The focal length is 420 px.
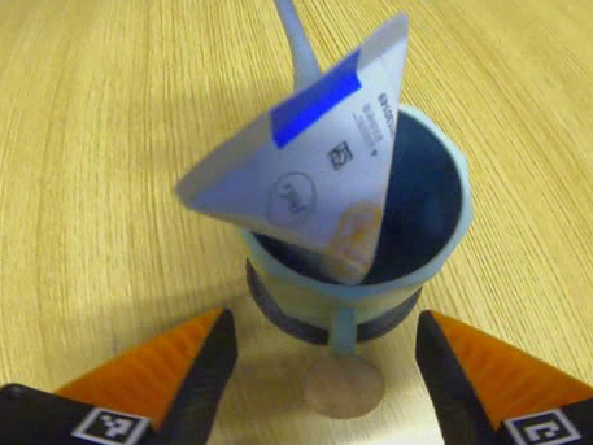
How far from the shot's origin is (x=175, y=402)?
0.091 metres

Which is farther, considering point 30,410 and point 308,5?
point 308,5

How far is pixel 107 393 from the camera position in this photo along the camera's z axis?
8.9 cm

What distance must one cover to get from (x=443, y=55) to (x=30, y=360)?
382 mm

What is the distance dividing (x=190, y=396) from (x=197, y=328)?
0.038m

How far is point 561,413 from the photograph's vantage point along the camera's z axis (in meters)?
0.072

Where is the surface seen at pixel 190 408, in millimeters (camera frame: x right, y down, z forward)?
(-27, 56, 95)

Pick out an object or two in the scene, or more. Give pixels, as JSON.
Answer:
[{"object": "pale blue cup", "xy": [396, 264]}, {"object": "wooden knob", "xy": [343, 385]}, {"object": "wooden desktop", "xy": [8, 166]}, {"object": "dark round coaster", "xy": [301, 326]}, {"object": "white-and-blue toothpaste tube", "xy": [312, 166]}]

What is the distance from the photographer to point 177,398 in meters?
0.093

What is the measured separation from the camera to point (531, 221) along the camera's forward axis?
231mm

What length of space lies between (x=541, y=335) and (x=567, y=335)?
19 millimetres

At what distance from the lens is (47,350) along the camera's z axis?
0.646 feet

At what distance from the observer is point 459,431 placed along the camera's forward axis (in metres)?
0.090

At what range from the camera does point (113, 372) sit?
0.100 m

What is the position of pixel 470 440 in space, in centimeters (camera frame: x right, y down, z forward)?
(4.0, 6.2, 8.1)

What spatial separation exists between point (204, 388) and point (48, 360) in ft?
0.478
